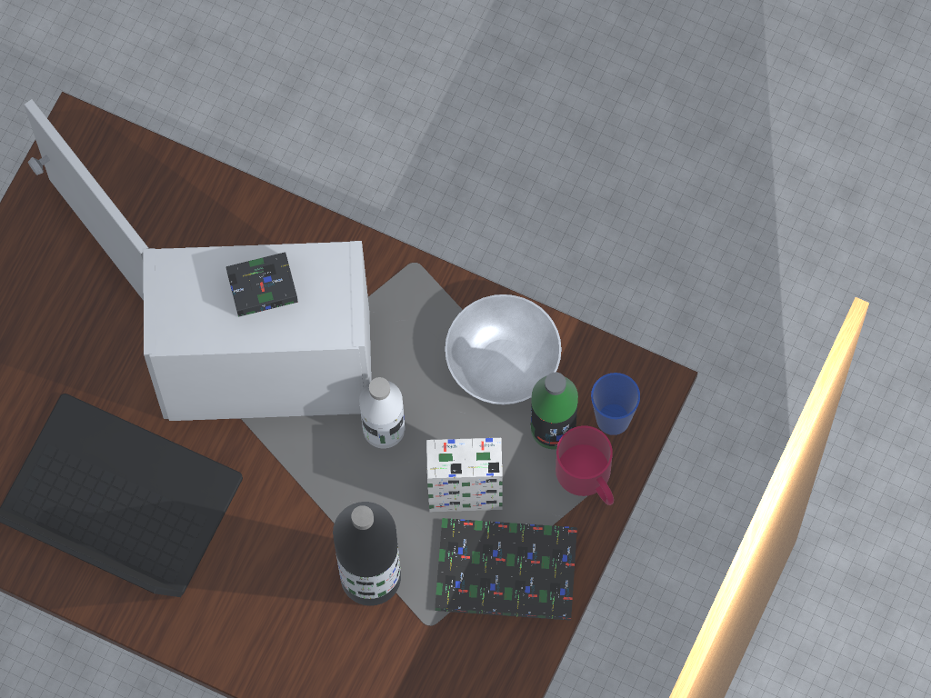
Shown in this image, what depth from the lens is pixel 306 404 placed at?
4.846 metres

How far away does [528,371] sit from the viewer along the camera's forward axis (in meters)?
4.908

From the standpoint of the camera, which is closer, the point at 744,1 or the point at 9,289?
the point at 9,289

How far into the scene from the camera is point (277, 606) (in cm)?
480.1

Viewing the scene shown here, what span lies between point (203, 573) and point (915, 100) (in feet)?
5.450

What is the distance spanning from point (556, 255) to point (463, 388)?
33.40 inches

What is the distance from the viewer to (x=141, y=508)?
483.9cm

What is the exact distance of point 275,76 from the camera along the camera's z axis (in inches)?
226.85

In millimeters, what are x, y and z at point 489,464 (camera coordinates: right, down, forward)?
(34, 164, 4689)

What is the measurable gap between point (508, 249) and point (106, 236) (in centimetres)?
99.1

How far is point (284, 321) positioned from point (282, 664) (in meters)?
0.512

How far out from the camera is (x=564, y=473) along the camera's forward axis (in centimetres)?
478.8

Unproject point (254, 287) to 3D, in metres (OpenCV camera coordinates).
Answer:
(-0.295, -0.086, 4.624)

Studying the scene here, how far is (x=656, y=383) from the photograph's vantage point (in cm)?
490.8

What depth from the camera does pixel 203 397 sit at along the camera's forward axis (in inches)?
188.86

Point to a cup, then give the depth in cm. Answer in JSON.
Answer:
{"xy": [615, 402], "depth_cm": 488.6}
